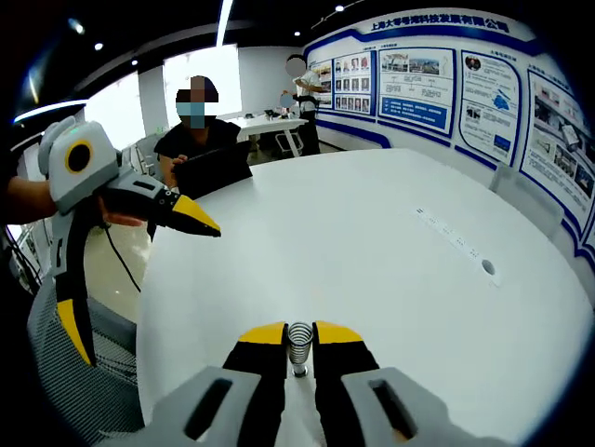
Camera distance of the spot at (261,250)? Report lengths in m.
0.321 metres
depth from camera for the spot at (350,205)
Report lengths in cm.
42.8 centimetres
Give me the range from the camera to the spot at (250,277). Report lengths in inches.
10.9 inches
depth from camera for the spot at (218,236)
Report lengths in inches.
6.2 inches
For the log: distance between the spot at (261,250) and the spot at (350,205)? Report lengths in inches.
8.8 inches
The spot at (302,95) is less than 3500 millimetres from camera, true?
yes
